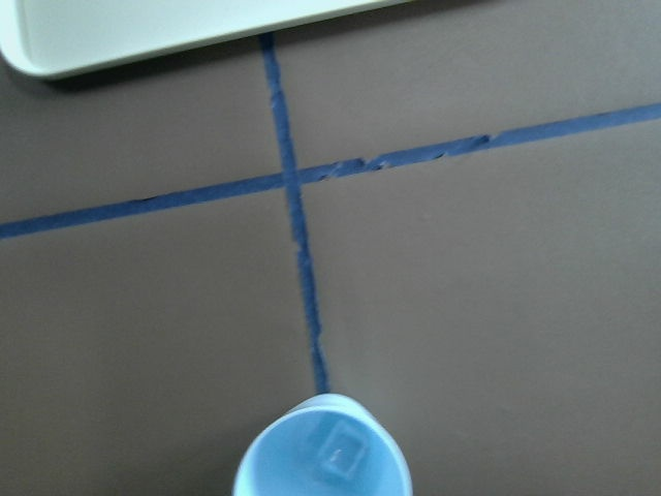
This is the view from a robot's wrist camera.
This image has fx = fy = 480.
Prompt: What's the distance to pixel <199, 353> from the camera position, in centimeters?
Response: 30.0

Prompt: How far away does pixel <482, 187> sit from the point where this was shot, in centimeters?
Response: 30.4

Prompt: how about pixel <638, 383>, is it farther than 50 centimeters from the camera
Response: no

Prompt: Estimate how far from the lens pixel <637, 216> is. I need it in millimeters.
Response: 300

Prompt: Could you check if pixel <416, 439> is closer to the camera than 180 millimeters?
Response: no

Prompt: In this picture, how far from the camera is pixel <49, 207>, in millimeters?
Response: 312

